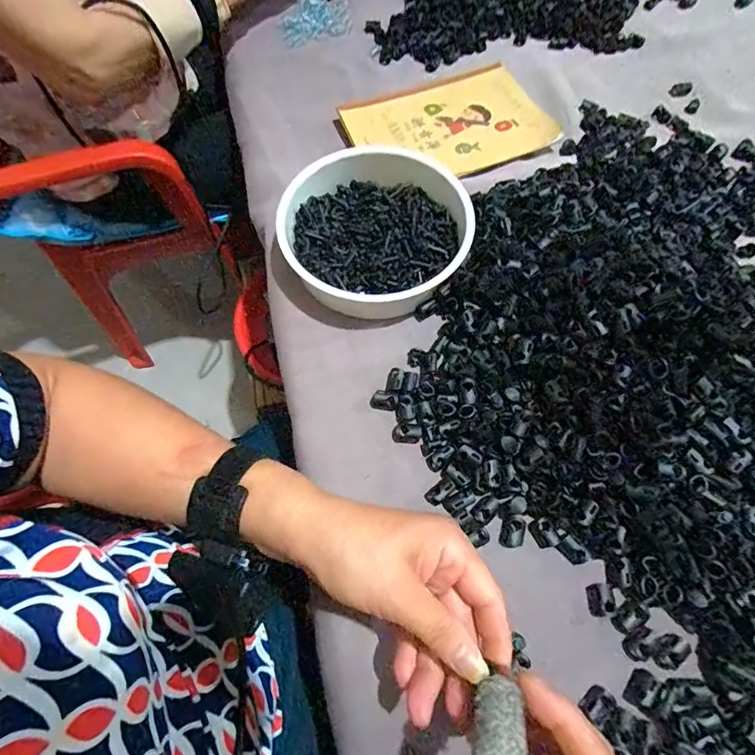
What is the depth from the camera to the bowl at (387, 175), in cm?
38.9
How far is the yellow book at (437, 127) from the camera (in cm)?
47.6
